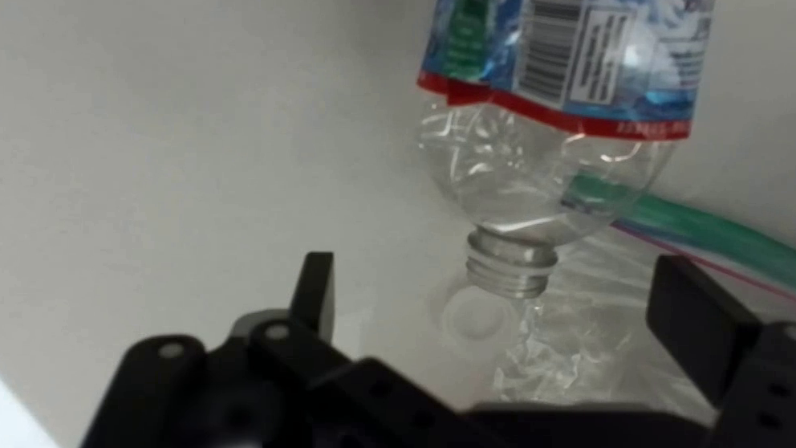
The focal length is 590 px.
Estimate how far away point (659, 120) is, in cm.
14.0
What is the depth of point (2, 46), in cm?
19.3
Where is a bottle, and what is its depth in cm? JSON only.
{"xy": [603, 20], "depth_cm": 13.1}
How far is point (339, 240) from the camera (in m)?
0.22
